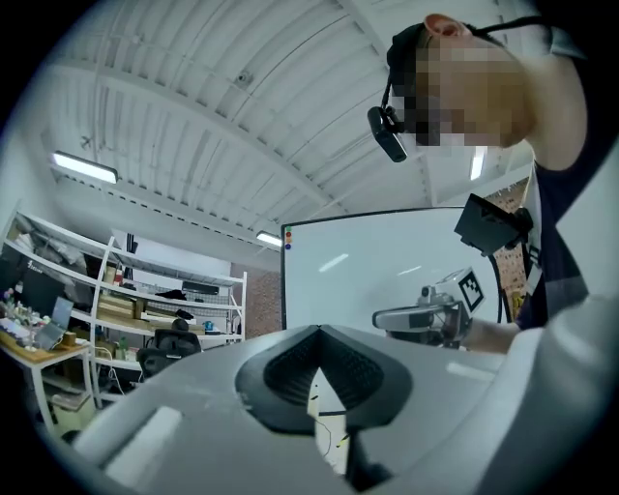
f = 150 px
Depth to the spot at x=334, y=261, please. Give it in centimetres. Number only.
64.4
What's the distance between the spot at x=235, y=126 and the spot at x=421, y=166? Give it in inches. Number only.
92.8
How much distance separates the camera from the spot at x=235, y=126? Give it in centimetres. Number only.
105.0
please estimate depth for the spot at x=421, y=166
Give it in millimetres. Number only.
1642
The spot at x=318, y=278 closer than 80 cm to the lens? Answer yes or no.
Yes.
